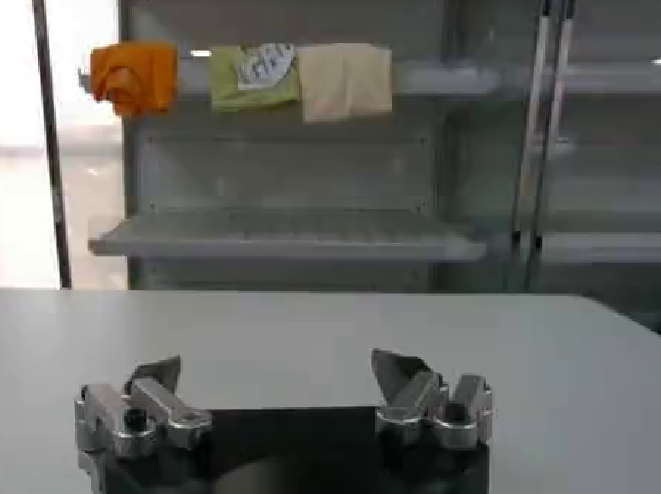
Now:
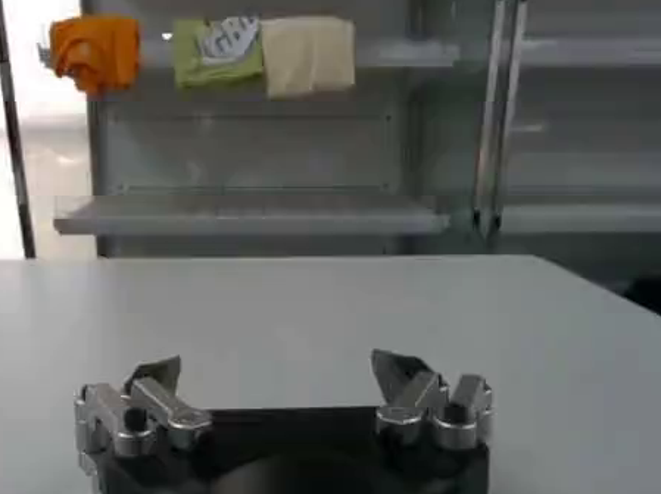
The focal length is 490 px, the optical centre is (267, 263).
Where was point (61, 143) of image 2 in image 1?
[97, 163]
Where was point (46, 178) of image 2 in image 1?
[82, 198]
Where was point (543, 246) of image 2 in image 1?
[588, 274]
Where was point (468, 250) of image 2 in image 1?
[505, 280]
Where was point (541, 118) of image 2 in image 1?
[583, 144]
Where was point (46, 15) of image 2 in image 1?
[85, 39]
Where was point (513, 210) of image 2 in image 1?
[555, 237]
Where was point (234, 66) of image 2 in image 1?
[270, 92]
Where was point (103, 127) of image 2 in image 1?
[138, 149]
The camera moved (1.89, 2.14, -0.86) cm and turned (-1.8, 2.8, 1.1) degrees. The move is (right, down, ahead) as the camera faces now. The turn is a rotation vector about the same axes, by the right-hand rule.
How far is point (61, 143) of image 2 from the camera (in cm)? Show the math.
Match in image 1: (97, 163)
Lens distortion: small
With the camera's turn undone = (97, 163) rotated by (1.8, -2.8, -1.1) degrees = (66, 148)
Shift in x = 66 − 61 = 5 px, too small to triangulate
Depth ≈ 163.2 cm
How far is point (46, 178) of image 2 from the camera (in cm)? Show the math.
Match in image 1: (82, 198)
Lens distortion: small
With the camera's turn undone = (82, 198) rotated by (1.8, -2.8, -1.1) degrees = (52, 185)
Shift in y = 185 − 178 = 7 px, too small to triangulate
Depth ≈ 164.3 cm
